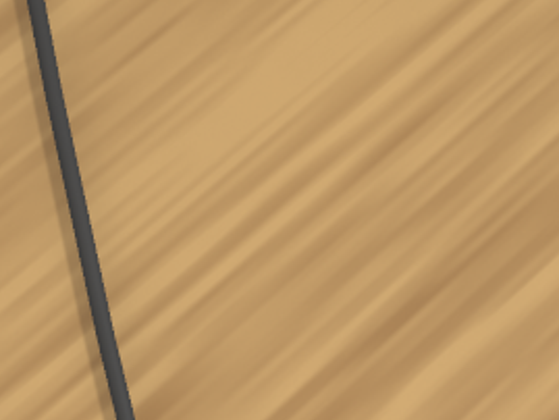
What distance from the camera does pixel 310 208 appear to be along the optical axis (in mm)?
228

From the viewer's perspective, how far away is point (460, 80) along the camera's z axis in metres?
0.24

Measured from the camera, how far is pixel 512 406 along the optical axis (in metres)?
0.22

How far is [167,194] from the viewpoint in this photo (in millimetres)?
226

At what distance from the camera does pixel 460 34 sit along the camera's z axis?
0.788 ft
